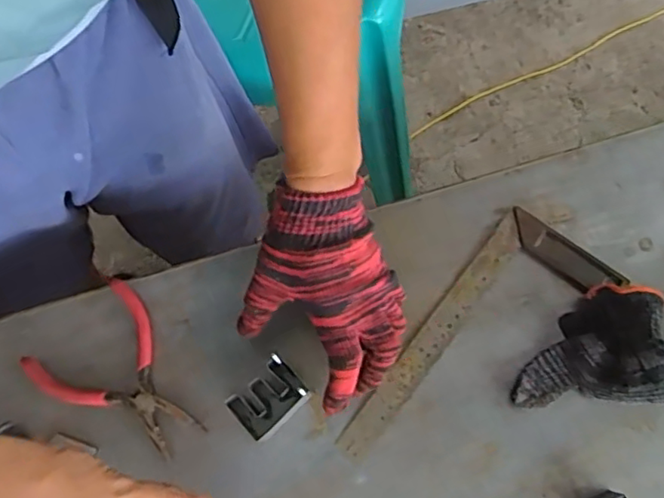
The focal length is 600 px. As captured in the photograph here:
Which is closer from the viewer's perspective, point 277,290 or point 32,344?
point 277,290

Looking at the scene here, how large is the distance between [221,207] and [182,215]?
1.89 inches

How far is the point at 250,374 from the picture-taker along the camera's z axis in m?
0.486

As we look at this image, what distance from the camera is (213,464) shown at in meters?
0.460

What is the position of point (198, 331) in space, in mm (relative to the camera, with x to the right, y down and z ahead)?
(-110, 68, 500)

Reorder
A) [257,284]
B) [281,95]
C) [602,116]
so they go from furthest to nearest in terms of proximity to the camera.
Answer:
[602,116] → [257,284] → [281,95]

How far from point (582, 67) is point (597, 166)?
1.013 metres

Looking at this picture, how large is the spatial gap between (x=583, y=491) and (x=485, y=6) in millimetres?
1314

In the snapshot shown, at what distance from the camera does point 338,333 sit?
1.392ft

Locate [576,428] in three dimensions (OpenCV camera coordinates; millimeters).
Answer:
(191, 140, 461)

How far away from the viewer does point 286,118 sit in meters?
0.406

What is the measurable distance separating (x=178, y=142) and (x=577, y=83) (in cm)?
116.3

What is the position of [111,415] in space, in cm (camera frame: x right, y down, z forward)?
(-17.8, 13.4, 49.2)

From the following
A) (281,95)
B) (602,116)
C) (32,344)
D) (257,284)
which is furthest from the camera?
(602,116)

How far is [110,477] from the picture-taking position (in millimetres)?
317

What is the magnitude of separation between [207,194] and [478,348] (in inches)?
12.52

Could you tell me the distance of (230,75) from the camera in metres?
0.637

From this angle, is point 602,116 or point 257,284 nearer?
point 257,284

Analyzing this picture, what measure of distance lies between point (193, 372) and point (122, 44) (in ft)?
0.837

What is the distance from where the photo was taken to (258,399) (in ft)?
1.547

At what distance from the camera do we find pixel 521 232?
50.9 cm

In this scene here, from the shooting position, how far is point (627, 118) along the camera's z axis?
1362 millimetres

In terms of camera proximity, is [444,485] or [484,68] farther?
[484,68]
